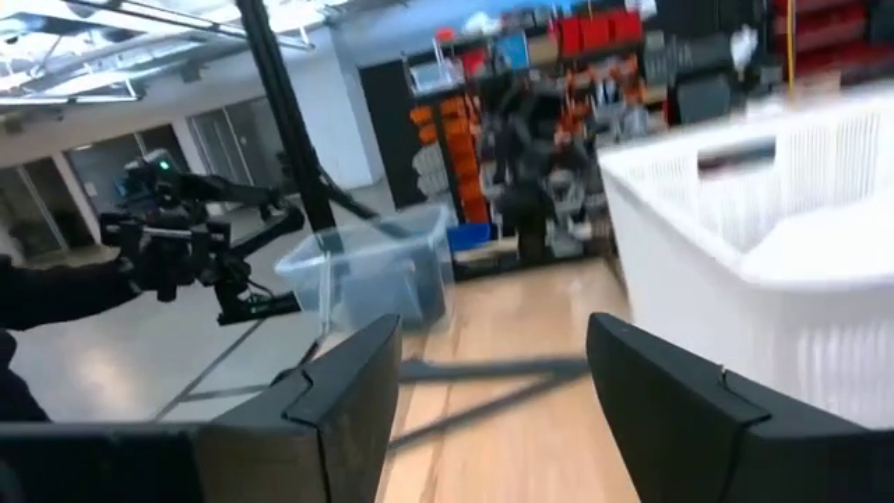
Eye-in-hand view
Input: In the wrist camera's image, what's the vertical gap between the white bin @ column 799, row 334 and the gripper's pointing direction? A rough figure will do.
Output: Down 41 millimetres
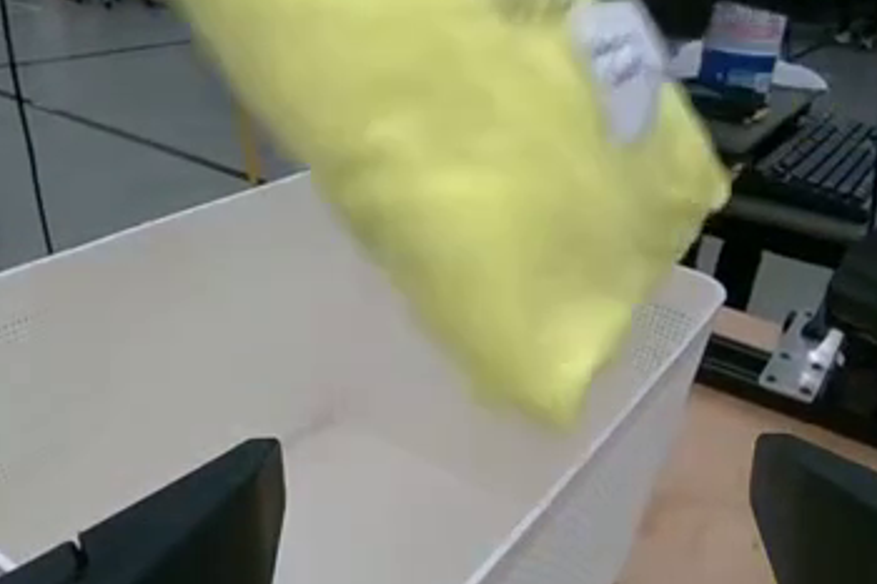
Input: In the wrist camera's image, what's the vertical gap between the white care label and the gripper's pointing direction? A rough figure will do.
Output: Up 36 millimetres
